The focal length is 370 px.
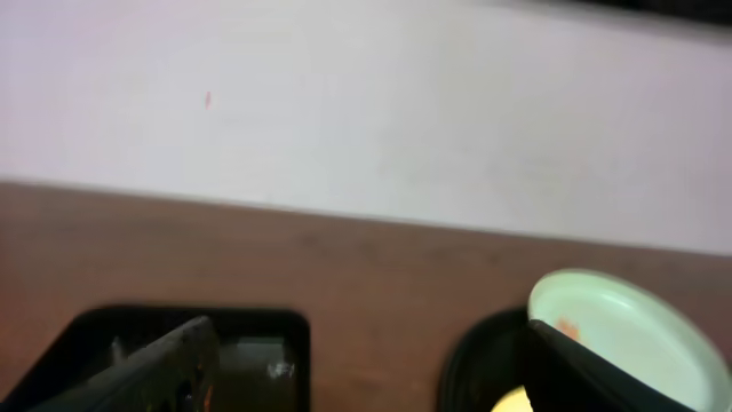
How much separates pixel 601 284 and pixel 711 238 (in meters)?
0.490

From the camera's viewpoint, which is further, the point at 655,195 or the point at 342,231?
the point at 655,195

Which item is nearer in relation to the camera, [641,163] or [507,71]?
[507,71]

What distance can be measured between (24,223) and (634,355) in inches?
29.10

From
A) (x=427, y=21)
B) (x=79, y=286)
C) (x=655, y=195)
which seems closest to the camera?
(x=79, y=286)

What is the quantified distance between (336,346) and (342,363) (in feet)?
0.071

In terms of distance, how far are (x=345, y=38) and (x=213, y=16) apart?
0.179 meters

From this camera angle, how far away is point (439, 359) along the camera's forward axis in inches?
14.30

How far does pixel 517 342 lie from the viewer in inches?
15.48

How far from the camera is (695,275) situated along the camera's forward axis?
617mm

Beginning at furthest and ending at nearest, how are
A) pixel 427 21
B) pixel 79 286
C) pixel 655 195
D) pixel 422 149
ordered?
pixel 655 195
pixel 422 149
pixel 427 21
pixel 79 286

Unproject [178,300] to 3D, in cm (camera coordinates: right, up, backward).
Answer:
(-19.9, -9.8, -38.7)

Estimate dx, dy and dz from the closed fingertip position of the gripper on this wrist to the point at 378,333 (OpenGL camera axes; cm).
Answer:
(1.0, -9.7, -28.9)

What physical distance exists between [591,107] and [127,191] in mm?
758

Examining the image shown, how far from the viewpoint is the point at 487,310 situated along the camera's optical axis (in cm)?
44.7

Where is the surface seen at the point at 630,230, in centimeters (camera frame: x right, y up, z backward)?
(50.0, -4.5, -70.3)

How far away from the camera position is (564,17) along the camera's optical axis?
532 mm

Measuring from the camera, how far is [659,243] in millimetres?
723

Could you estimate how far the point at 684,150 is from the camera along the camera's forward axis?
641mm

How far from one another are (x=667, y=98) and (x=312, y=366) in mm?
679

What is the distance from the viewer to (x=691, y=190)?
2.221 ft

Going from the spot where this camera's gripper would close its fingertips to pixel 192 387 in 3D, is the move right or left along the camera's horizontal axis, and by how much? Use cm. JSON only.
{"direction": "left", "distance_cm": 3.9}

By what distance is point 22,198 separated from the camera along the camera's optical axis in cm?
53.5

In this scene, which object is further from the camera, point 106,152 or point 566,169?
point 566,169

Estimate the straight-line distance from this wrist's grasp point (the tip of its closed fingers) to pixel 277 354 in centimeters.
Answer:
27.3

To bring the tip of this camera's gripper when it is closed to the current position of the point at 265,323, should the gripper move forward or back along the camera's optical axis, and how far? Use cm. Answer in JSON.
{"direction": "forward", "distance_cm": 24.1}

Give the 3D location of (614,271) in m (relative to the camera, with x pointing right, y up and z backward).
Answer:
(0.393, -0.104, -0.589)
